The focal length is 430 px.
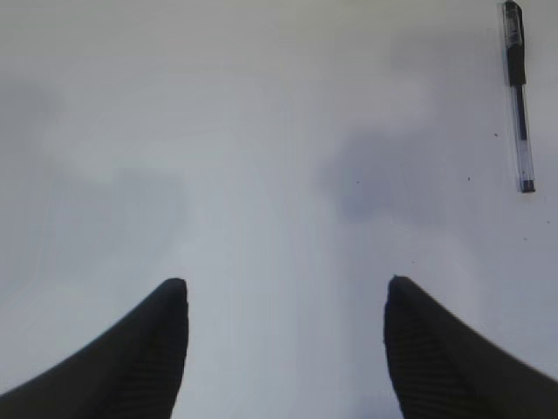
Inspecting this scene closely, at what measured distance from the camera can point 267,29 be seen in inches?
13.43

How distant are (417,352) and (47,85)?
33.8 centimetres

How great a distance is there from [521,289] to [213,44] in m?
0.295

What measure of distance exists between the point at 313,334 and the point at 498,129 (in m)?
0.207

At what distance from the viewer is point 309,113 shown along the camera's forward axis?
0.331 m

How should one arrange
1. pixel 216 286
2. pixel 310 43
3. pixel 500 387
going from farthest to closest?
pixel 310 43, pixel 216 286, pixel 500 387

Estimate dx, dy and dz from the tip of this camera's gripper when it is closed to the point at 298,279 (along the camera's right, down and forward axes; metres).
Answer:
(0.012, 0.030, 0.191)

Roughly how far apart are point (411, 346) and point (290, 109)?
25.3cm

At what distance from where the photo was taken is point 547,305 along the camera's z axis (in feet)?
1.016

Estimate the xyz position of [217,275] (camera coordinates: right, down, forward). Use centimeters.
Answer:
(-4.5, 5.9, 31.2)

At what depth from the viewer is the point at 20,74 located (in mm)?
334

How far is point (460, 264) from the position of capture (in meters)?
0.314

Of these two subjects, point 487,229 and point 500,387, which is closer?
point 500,387

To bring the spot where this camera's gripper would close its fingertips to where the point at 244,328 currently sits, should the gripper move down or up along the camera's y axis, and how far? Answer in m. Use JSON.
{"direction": "down", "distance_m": 0.064}

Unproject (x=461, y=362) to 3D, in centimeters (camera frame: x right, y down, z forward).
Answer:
(3.3, 3.0, 7.7)

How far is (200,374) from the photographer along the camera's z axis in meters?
0.302

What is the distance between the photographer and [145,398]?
8.7 cm

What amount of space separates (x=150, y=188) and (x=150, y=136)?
0.040m

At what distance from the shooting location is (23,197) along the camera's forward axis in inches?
12.57

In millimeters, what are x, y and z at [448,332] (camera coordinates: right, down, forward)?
(34, 28, 88)

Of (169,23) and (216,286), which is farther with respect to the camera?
(169,23)

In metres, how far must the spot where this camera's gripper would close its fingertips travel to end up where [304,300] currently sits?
0.195

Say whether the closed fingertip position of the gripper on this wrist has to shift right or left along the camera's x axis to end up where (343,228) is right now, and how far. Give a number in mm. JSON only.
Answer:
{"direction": "right", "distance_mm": 45}

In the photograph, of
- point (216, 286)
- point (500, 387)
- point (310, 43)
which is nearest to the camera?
point (500, 387)

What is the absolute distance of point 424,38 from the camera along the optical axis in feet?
1.116

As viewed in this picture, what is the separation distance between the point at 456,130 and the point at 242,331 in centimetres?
21.9
